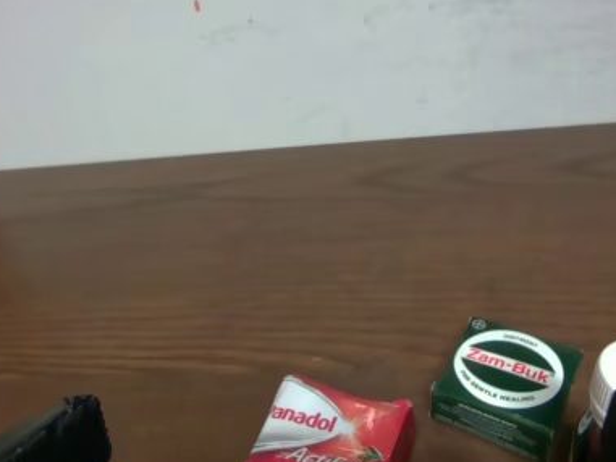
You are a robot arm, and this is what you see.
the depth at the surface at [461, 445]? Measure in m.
~0.265 m
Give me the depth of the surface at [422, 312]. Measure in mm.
~353 mm
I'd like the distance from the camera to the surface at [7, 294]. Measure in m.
~0.451 m
